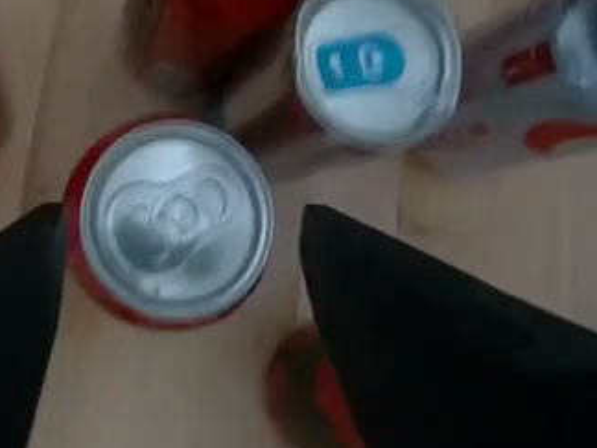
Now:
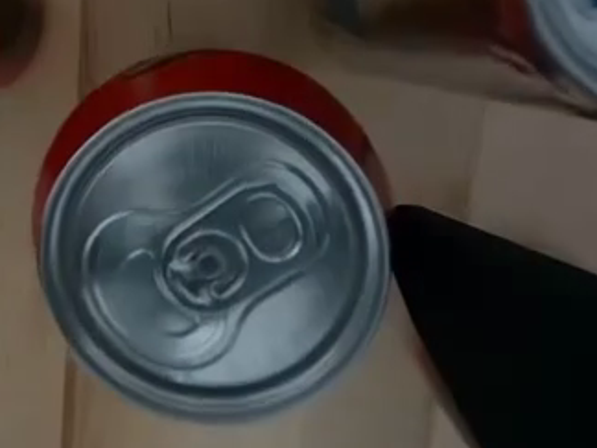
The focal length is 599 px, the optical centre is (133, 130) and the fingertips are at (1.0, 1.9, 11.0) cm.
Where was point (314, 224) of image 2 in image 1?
[233, 199]
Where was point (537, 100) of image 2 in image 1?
[328, 153]
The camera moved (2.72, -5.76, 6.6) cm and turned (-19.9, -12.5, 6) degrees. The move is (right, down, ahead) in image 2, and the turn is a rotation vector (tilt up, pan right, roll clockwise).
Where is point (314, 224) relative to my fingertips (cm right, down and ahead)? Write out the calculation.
Same point in image 1: (233, 199)
Lens distortion: small
Corrected for the turn = (233, 199) rotated by (19.9, 12.5, -6) degrees = (376, -34)
Parallax in y = -34 - 224 = -258 px
Pixels from centre = -34 - 130 = -164 px
Depth = (focal length × move down - pixels from centre × move ahead) / parallax = (599 × (-5.76) - (-164) × 6.6) / (-258) = (-3450.24 - (-1082.4)) / (-258) = -2367.84 / (-258) = 9.2 cm
Right of the camera = (x - centre x) × depth / focal length = (314 - 133) × 9.2 / 599 = 2.8 cm
Down from the camera = (y - centre y) × depth / focal length = (224 - 130) × 9.2 / 599 = 1.4 cm
From the fingertips = (right, down, depth) - fingertips = (2.8, 1.4, 9.2) - (1.0, 1.9, 11.0) = (1.8, -0.5, -1.8) cm
If I closed now, would that point be between the fingertips? maybe
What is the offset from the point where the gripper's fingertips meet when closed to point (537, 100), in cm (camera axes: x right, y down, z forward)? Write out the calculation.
Same point in image 1: (328, 153)
Lens distortion: small
Corrected for the turn = (328, 153) rotated by (19.9, 12.5, -6) degrees = (494, -104)
Parallax in y = -104 - 100 = -204 px
Pixels from centre = -104 - 130 = -234 px
Depth = (focal length × move down - pixels from centre × move ahead) / parallax = (599 × (-5.76) - (-234) × 6.6) / (-204) = (-3450.24 - (-1544.4)) / (-204) = -1905.84 / (-204) = 9.3 cm
Right of the camera = (x - centre x) × depth / focal length = (537 - 133) × 9.3 / 599 = 6.3 cm
Down from the camera = (y - centre y) × depth / focal length = (100 - 130) × 9.3 / 599 = -0.5 cm
From the fingertips = (right, down, depth) - fingertips = (6.3, -0.5, 9.3) - (1.0, 1.9, 11.0) = (5.3, -2.4, -1.7) cm
If I closed now, would that point be between the fingertips? no
